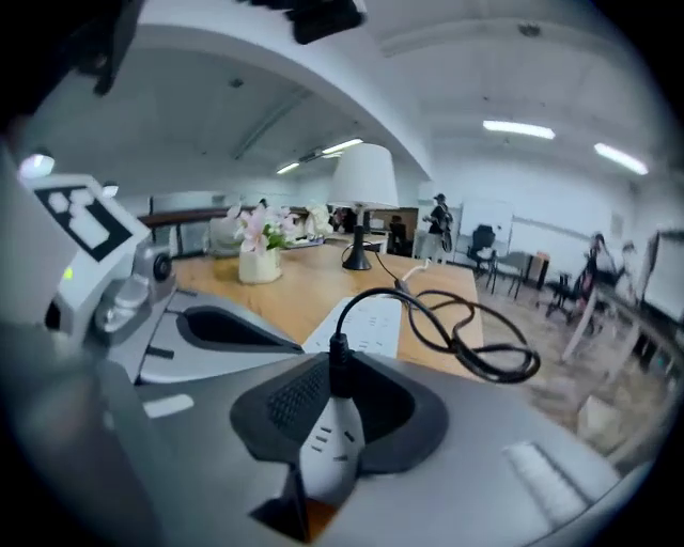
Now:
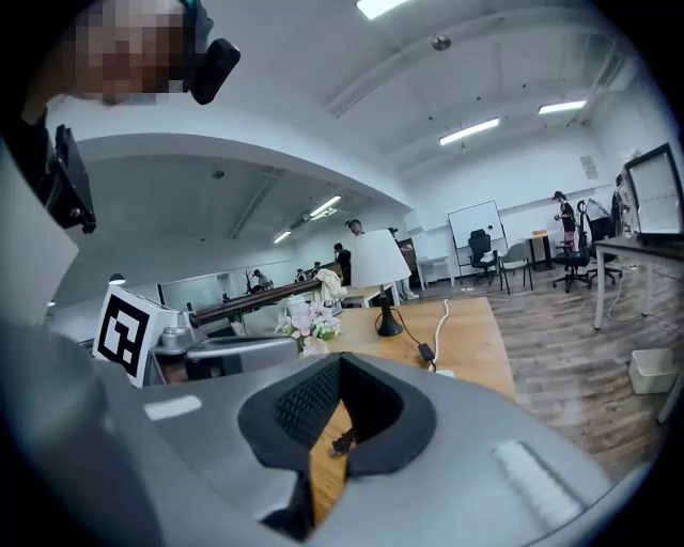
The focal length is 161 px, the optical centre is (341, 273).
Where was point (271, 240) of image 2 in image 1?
[276, 170]
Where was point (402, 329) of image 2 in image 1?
[371, 267]
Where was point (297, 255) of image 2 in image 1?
[299, 192]
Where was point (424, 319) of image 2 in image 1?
[398, 268]
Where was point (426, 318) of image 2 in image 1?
[403, 268]
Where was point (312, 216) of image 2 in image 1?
[325, 153]
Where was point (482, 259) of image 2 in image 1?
[479, 252]
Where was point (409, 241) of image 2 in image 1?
[415, 211]
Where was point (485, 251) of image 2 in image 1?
[485, 246]
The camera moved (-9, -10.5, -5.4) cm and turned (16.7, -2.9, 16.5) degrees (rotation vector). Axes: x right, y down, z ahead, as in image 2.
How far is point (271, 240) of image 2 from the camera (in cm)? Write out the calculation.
Same point in image 1: (276, 170)
Lens distortion: too large to triangulate
Estimated depth ≈ 588.3 cm
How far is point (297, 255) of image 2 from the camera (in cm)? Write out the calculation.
Same point in image 1: (299, 192)
Lens distortion: small
Corrected for the turn = (299, 192) rotated by (-16.7, 2.9, -16.5) degrees = (298, 257)
Disparity in y = 257 − 255 = 2 px, too small to triangulate
Estimated depth ≈ 588.1 cm
